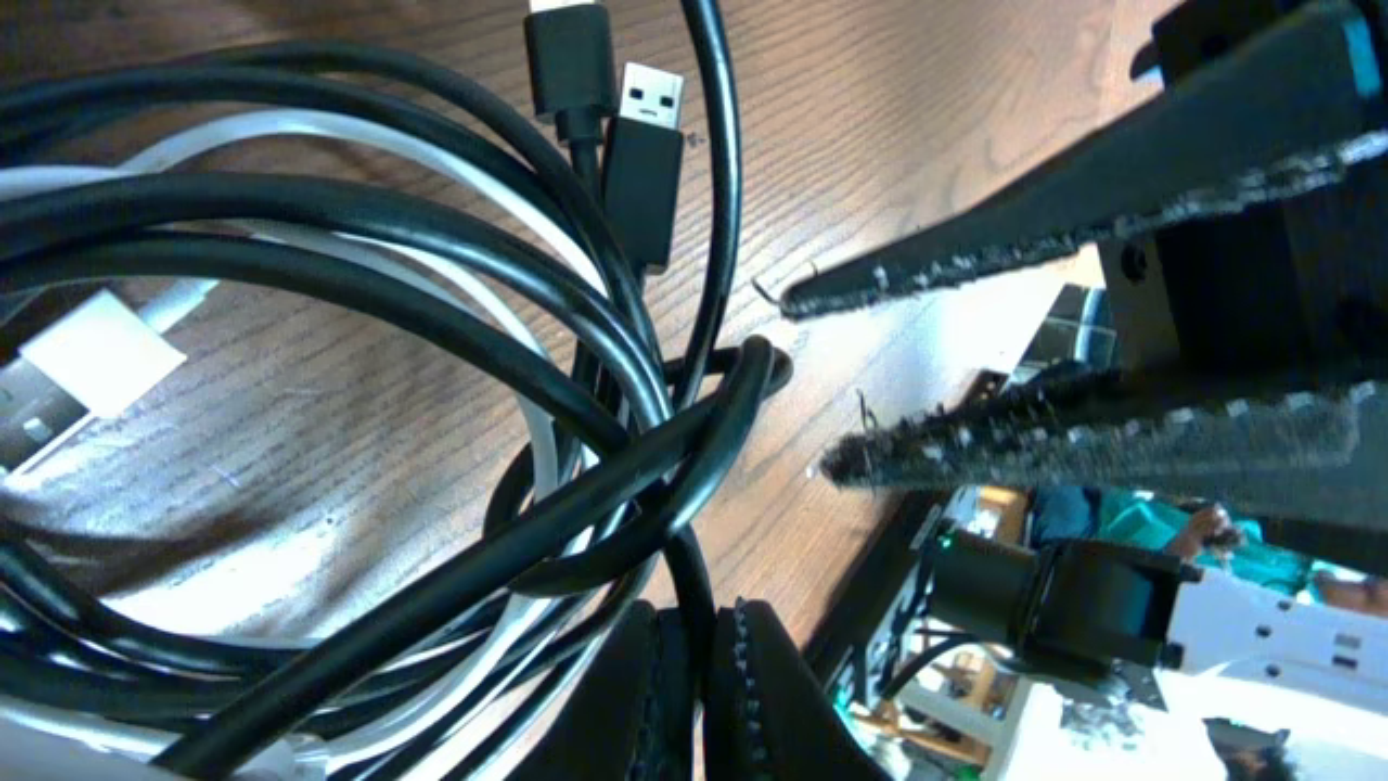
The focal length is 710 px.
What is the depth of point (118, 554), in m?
0.116
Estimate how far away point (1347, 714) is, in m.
0.309
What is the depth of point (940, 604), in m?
0.441
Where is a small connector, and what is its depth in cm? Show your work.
Pixel: (643, 159)
Edge pixels: (606, 165), (679, 174)
Span in pixels = √((679 − 606)² + (174 − 165)²) = 74 px
True span ≈ 1.3 cm
Depth = focal length × true span / span in pixels = 710 × 1.3 / 74 = 12.5 cm
